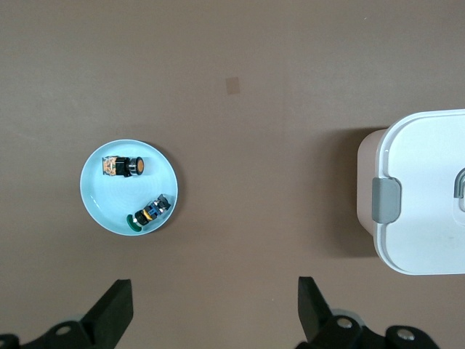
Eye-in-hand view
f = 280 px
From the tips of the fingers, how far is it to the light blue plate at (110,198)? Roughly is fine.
0.45 meters
